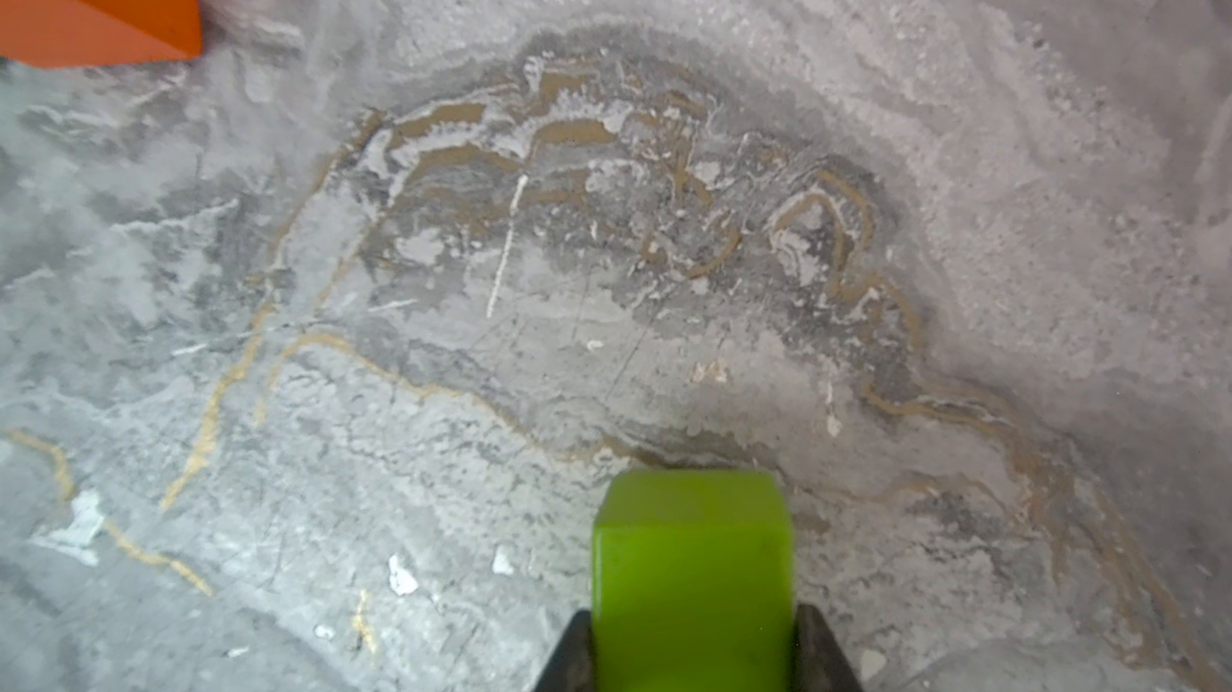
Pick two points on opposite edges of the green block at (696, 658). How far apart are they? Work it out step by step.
Real span ≈ 2.7 cm
Endpoints: (596, 658), (790, 658)
Span in the image = 790 − 596 = 194 px
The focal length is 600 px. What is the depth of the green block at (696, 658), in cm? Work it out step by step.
Depth = focal length × real span / span in the image = 600 × 2.7 / 194 = 8.4 cm
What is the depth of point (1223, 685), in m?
0.128
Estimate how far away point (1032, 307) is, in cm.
12.2
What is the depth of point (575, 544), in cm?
11.8
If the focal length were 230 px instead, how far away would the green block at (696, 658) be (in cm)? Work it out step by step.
Depth = focal length × real span / span in the image = 230 × 2.7 / 194 = 3.2 cm
